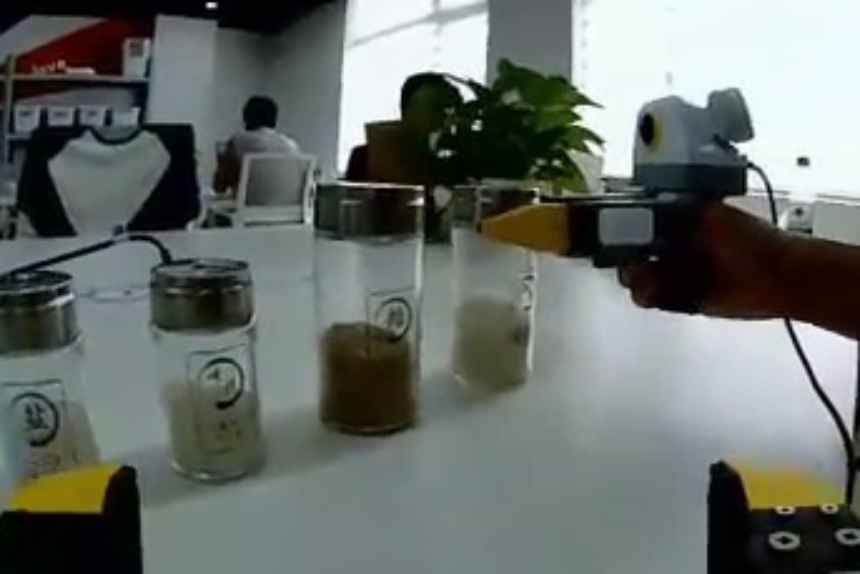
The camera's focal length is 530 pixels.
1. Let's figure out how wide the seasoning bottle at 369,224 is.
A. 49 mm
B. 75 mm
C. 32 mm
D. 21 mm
A
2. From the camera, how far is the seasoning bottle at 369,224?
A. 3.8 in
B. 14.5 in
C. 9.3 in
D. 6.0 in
C
